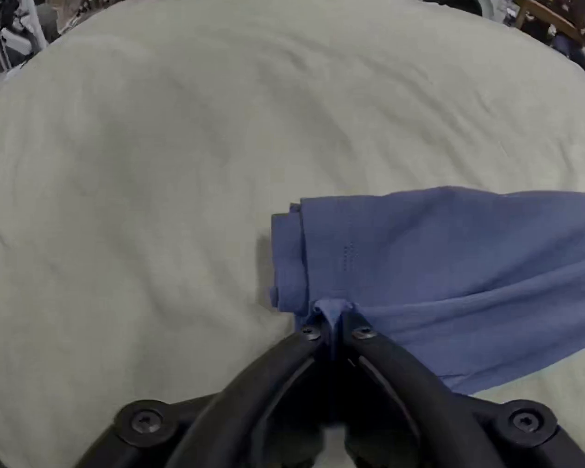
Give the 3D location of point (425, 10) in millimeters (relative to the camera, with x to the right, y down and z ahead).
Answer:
(335, -584, 458)

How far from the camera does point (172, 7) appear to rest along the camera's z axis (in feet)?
1.34

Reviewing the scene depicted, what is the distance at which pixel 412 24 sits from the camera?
1.145 ft

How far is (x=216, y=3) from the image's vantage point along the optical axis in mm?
403

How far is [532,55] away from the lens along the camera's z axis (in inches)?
14.87

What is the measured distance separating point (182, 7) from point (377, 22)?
0.42 metres

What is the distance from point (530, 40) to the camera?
51.0 cm

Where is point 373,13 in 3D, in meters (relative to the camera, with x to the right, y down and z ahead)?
(0.145, -0.424, 0.370)

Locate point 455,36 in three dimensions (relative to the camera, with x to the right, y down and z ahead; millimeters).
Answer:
(304, -374, 339)

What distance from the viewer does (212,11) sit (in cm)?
35.6

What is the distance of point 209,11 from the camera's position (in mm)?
360

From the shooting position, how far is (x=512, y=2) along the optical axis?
0.61 m

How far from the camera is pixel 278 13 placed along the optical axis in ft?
1.11

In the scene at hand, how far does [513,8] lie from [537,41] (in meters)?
0.37
